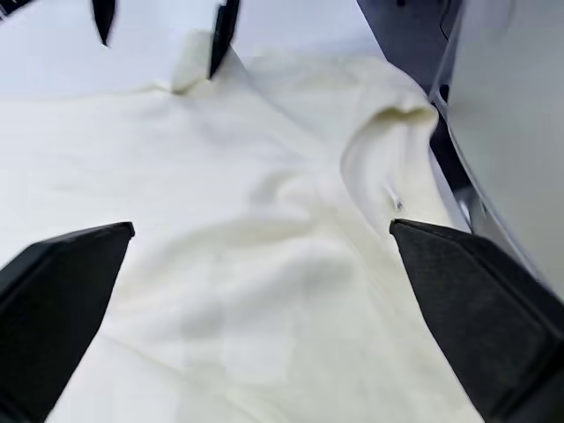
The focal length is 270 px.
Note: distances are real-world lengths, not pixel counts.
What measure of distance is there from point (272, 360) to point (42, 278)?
4.62 inches

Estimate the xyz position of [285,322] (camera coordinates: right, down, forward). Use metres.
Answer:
(0.003, 0.058, 0.155)

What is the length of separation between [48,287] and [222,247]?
121 mm

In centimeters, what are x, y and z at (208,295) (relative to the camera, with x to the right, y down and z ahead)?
(-4.4, 4.4, 16.2)

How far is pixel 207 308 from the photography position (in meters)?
0.158

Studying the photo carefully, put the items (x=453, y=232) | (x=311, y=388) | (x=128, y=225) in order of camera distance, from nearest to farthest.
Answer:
(x=453, y=232)
(x=128, y=225)
(x=311, y=388)

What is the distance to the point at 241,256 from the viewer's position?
177 mm

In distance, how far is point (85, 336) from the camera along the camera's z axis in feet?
0.247

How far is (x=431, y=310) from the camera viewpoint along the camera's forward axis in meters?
0.075

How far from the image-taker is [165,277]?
0.565 feet

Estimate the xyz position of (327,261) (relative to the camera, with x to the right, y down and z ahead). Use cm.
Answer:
(2.9, 2.4, 16.6)

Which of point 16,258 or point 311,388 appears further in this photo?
point 311,388

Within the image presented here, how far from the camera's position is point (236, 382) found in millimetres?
143

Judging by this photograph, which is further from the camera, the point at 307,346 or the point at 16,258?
the point at 307,346

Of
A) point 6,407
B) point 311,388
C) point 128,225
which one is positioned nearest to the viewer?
point 6,407

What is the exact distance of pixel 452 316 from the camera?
6.7cm

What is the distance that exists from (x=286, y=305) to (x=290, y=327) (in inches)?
0.48

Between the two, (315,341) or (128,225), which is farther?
(315,341)

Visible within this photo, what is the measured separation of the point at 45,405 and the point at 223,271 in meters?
0.113

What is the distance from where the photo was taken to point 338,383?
13.7 cm

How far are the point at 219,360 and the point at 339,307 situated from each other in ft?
0.245

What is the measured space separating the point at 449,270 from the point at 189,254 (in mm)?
154

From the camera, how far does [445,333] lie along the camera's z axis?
7.0 cm
